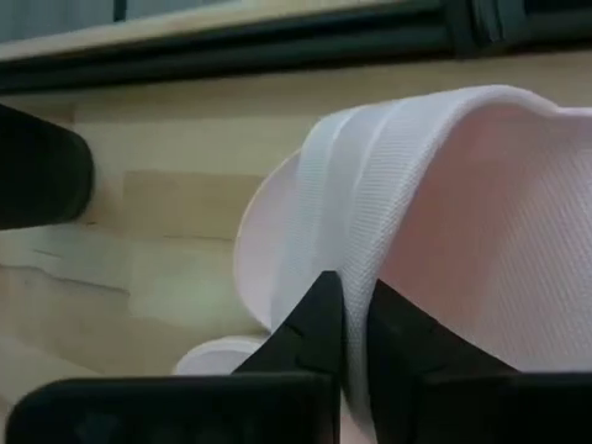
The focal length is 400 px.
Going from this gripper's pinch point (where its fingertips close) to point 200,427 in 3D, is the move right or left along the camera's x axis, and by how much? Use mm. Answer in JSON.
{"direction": "left", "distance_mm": 25}

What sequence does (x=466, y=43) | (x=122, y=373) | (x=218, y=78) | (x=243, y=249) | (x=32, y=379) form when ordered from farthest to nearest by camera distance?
(x=32, y=379) → (x=122, y=373) → (x=218, y=78) → (x=243, y=249) → (x=466, y=43)

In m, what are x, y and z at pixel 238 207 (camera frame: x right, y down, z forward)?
(-0.030, -0.008, 0.218)

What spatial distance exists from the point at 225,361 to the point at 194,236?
0.244ft

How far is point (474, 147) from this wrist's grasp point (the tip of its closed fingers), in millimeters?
66

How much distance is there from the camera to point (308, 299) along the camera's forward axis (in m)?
0.085

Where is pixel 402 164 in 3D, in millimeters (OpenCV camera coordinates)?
(25, -13, 91)

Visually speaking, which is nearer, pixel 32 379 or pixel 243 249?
pixel 243 249

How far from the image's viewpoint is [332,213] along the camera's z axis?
0.389 ft

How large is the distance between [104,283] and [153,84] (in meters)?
0.131

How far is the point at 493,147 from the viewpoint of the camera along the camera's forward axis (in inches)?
5.24

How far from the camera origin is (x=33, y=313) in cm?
30.2

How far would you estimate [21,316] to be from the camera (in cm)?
30.9

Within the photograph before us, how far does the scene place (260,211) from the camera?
0.198 metres

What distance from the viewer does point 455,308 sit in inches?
5.84

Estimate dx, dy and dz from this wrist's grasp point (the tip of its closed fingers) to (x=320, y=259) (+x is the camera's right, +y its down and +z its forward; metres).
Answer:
(-0.010, -0.007, 0.010)

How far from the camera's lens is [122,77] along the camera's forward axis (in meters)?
0.254

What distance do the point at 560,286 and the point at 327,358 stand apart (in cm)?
11.6

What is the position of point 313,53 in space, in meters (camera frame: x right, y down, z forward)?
(0.009, -0.079, 0.188)

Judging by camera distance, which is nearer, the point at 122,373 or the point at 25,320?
the point at 122,373

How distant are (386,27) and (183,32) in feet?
0.386

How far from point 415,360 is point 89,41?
0.290 metres

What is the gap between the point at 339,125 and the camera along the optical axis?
137mm

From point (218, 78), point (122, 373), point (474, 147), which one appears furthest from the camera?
point (122, 373)

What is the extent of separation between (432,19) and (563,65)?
0.177 ft

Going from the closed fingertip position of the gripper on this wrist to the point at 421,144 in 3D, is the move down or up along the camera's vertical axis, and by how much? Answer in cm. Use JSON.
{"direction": "up", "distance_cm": 3.5}

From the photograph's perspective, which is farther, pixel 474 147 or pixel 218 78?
pixel 218 78
